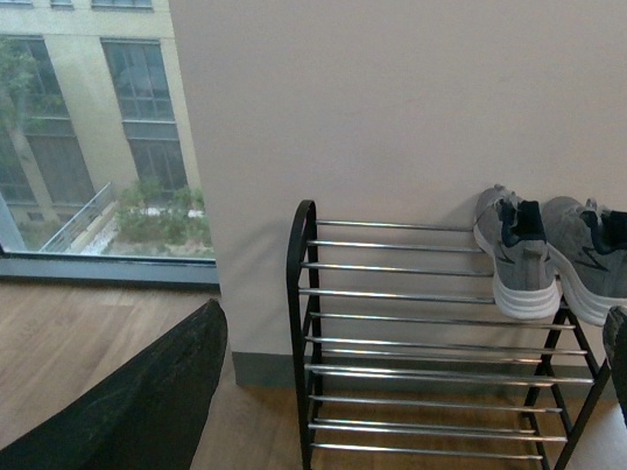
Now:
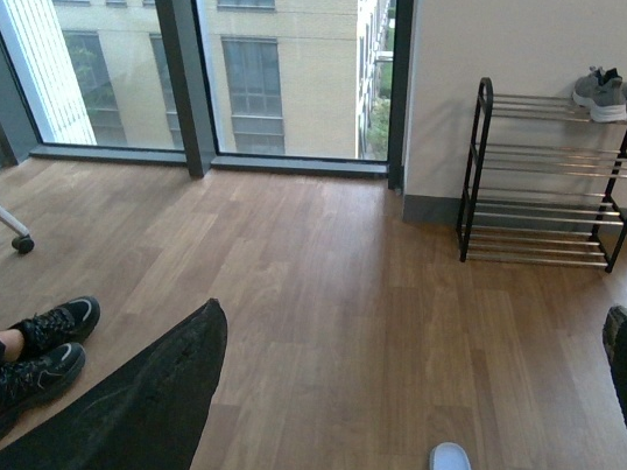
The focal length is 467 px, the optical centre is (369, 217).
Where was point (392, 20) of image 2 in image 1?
hidden
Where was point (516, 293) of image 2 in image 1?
hidden
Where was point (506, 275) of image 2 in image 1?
hidden
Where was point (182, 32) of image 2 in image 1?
hidden
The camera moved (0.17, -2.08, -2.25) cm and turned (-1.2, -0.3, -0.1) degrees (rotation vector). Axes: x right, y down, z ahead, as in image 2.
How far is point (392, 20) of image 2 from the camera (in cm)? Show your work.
Match in image 1: hidden, so can't triangulate
Depth ≈ 155.5 cm
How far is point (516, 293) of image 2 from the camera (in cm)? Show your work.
Match in image 1: hidden, so can't triangulate
Depth ≈ 119.2 cm
